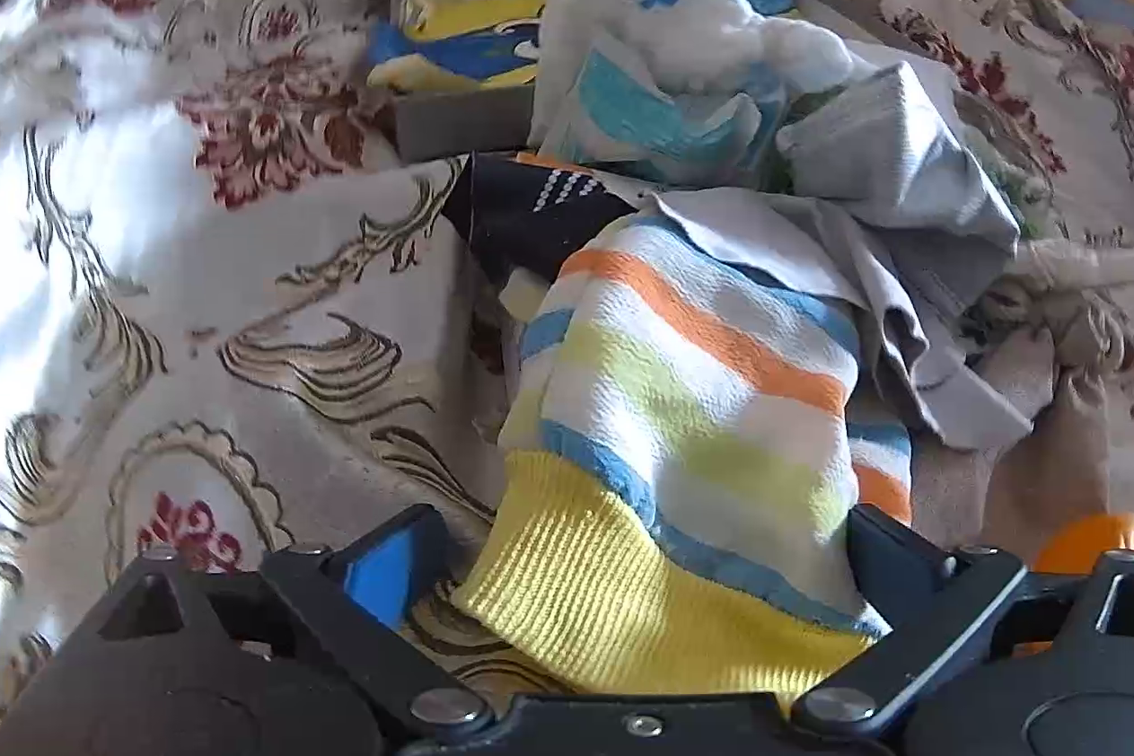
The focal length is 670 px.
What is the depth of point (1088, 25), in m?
0.45
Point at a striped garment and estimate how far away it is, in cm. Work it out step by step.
Location: (689, 438)
Opposite edges: (507, 423), (849, 510)
Size in pixels = √((849 − 507)² + (510 − 423)²) = 353 px
Physical size ≈ 7.8 cm
Distance from the camera = focal length × physical size / size in pixels = 670 × 7.8 / 353 = 14.8 cm
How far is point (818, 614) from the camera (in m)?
0.13
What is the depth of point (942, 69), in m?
0.29
